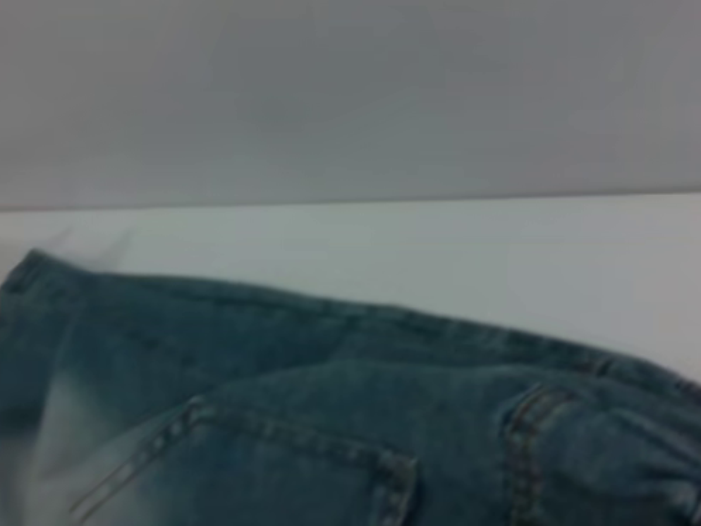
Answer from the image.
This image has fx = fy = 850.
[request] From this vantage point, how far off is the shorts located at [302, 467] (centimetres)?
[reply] 35.2 centimetres
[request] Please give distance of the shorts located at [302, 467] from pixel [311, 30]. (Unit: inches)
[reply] 7.5 inches
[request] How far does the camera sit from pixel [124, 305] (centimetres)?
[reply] 49.5 centimetres
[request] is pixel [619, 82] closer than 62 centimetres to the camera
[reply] yes
